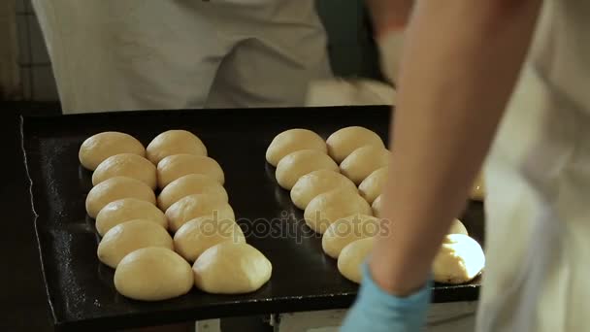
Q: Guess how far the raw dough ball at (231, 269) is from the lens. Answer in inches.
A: 55.8 in
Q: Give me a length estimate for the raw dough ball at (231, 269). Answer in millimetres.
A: 88 mm
